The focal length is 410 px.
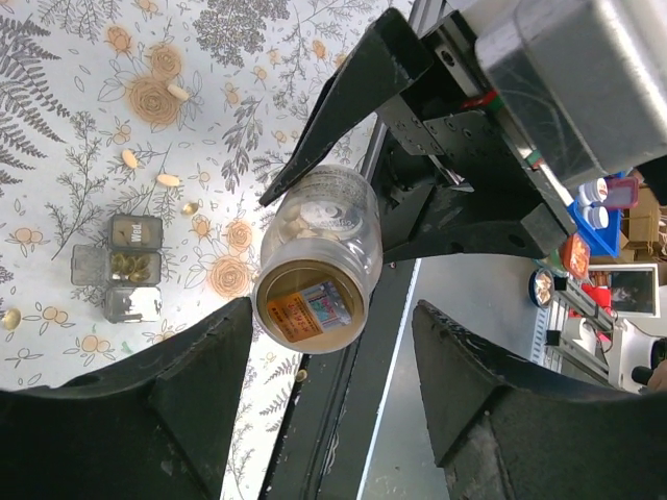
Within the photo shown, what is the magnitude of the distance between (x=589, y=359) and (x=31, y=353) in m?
0.94

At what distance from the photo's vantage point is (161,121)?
1.193 ft

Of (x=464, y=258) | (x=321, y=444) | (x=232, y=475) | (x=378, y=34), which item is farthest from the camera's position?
(x=464, y=258)

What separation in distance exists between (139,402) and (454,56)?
131mm

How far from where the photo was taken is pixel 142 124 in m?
0.35

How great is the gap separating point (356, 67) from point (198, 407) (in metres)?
0.12

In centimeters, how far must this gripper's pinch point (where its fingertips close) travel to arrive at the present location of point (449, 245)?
6.7

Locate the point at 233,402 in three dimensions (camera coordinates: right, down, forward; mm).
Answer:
(-31, 45, 124)

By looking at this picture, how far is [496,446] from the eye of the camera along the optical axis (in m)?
0.07

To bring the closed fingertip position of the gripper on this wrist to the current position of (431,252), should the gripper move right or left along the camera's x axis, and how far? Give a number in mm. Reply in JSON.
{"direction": "right", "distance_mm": 47}

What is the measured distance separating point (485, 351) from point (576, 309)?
892 millimetres

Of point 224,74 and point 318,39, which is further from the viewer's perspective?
point 318,39

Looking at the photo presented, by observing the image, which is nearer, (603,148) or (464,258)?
(603,148)

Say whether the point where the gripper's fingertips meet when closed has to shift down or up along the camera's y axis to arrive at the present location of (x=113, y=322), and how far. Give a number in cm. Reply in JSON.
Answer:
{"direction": "down", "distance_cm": 3.3}

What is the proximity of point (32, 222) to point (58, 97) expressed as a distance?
101 millimetres

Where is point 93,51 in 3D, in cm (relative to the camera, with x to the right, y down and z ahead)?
(-20.1, -16.8, 33.3)

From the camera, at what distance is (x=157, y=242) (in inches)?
13.11

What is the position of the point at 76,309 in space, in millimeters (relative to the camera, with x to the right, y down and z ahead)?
(-202, 44, 314)

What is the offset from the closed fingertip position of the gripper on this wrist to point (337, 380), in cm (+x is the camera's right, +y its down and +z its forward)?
(0.4, 12.5, 31.1)

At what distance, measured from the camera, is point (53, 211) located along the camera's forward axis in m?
0.31

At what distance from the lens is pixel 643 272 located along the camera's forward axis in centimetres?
279.0

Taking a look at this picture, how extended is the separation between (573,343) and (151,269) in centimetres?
79.5

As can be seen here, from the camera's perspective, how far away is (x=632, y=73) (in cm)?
7.3

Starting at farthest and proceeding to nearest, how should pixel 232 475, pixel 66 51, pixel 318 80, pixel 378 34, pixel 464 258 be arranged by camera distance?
pixel 464 258
pixel 318 80
pixel 232 475
pixel 66 51
pixel 378 34

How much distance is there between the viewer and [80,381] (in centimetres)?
7.2

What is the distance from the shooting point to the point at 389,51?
0.12m

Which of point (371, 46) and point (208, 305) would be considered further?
point (208, 305)
